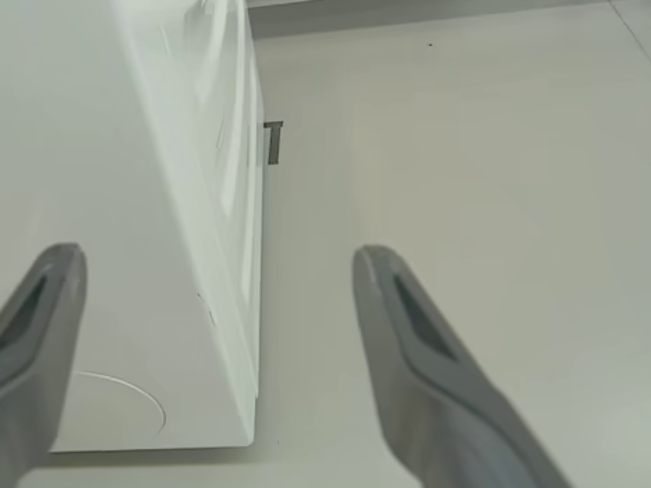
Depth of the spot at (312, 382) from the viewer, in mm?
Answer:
Somewhere near 512 millimeters.
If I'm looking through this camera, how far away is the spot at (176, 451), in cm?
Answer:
Approximately 48 centimeters.
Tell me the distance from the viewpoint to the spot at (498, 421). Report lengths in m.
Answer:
0.08 meters.
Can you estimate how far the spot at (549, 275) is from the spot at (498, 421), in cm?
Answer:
Roughly 52 centimeters.
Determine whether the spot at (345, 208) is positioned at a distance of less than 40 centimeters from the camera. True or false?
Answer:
false
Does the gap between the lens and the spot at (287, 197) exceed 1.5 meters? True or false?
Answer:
false
